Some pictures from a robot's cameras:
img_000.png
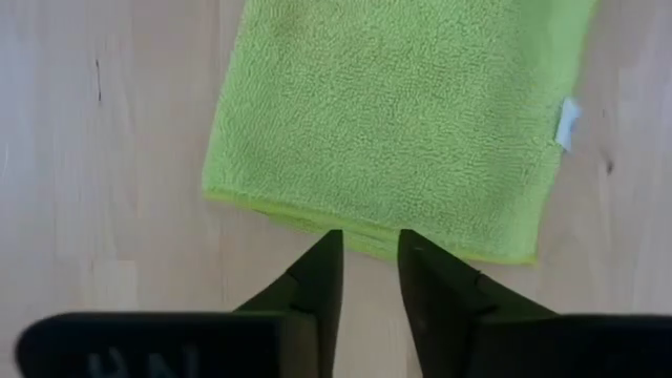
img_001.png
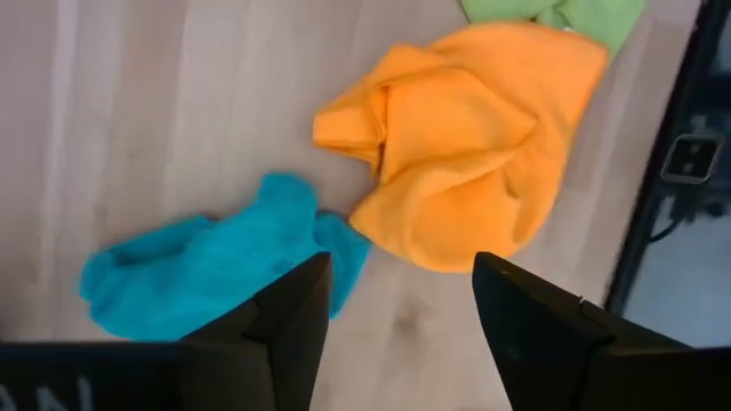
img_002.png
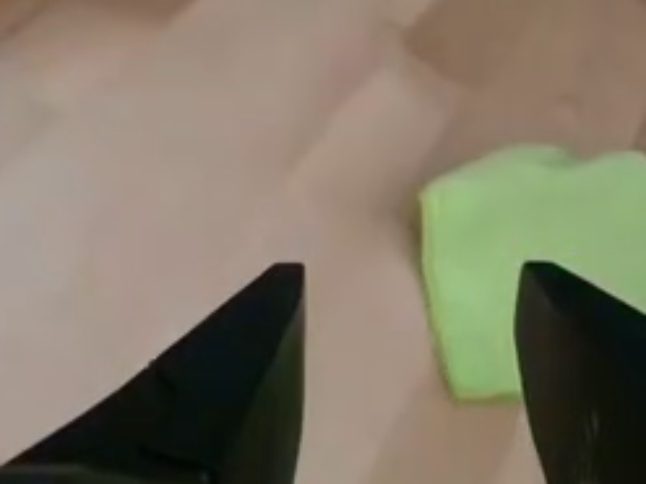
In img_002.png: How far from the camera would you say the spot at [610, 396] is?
3.0 inches
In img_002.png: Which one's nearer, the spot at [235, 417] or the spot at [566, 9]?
The spot at [235, 417]
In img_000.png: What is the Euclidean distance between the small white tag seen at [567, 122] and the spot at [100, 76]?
9.2 inches
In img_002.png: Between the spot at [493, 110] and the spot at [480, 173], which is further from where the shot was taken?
The spot at [493, 110]
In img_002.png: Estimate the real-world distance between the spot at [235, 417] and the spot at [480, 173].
13.0 inches
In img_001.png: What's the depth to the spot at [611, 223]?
15.5 inches
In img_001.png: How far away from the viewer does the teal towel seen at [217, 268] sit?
11.3 inches
